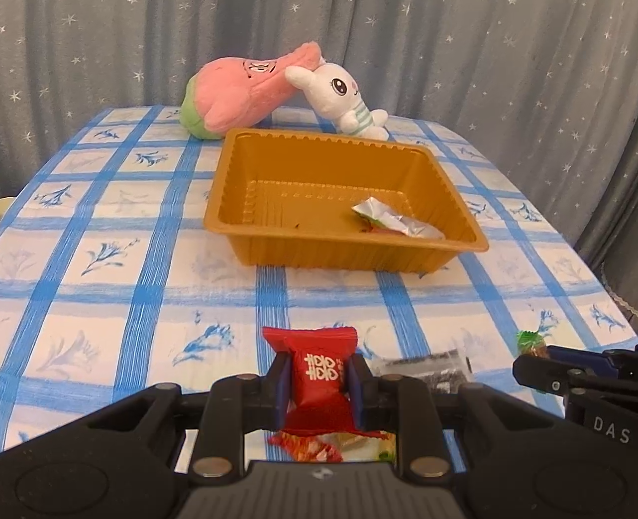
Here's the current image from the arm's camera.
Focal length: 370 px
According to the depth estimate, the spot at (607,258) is 46.1 in from the camera.
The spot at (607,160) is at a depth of 36.0 in.
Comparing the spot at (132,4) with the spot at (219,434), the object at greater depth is the spot at (132,4).
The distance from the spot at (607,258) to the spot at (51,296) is 66.0 in.
